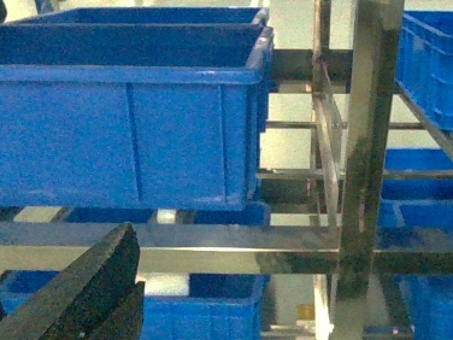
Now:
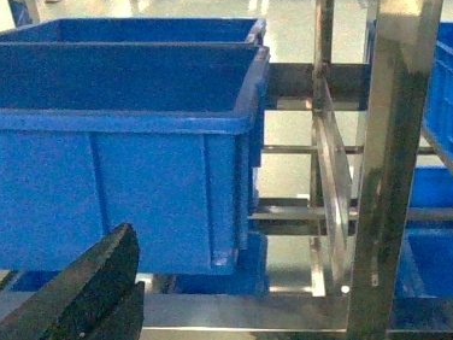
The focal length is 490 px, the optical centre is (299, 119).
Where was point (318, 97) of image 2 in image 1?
[317, 80]
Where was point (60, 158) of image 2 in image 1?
[101, 107]
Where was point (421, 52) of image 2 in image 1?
[393, 11]
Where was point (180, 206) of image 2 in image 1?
[199, 149]
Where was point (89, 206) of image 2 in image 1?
[124, 149]
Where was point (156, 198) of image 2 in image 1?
[179, 141]
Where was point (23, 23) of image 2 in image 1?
[45, 11]
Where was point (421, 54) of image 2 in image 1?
[393, 13]
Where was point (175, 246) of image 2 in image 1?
[195, 184]
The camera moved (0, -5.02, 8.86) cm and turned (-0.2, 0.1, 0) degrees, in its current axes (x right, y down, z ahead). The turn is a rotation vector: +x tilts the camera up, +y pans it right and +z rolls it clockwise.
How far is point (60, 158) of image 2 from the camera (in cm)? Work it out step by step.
In image 1: (101, 107)
Lens distortion: small
Corrected for the turn = (101, 107) rotated by (0.2, -0.1, 0) degrees = (100, 105)
Shift in y = 105 - 158 = -53 px
Pixels from centre = 105 - 119 = -14 px
Depth = (focal length * move down - pixels from centre * move ahead) / shift = (490 * (-5.02) - (-14) * 8.86) / (-53) = (-2459.8 - (-124.04)) / (-53) = -2335.76 / (-53) = 44.1 cm
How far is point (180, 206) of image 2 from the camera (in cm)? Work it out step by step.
In image 1: (199, 149)
Lens distortion: small
Corrected for the turn = (199, 149) rotated by (0.2, -0.1, 0) degrees = (198, 147)
Shift in y = 147 - 206 = -59 px
Pixels from centre = 147 - 119 = 28 px
Depth = (focal length * move down - pixels from centre * move ahead) / shift = (490 * (-5.02) - 28 * 8.86) / (-59) = (-2459.8 - 248.08) / (-59) = -2707.88 / (-59) = 45.9 cm
